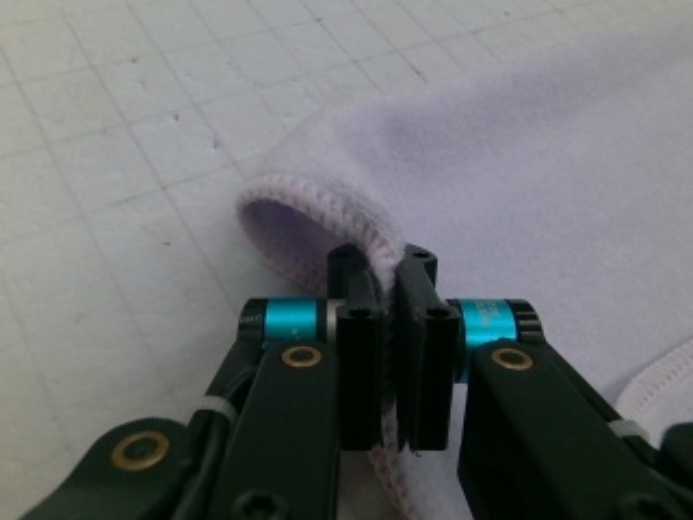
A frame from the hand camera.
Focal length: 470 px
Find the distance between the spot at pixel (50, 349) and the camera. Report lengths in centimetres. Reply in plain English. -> Looks like 9 centimetres.
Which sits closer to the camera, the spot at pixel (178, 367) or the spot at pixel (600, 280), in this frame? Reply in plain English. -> The spot at pixel (178, 367) is closer to the camera.
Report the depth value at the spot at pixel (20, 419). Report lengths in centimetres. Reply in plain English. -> Roughly 8 centimetres.
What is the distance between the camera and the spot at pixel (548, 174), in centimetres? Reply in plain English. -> That's 15 centimetres.
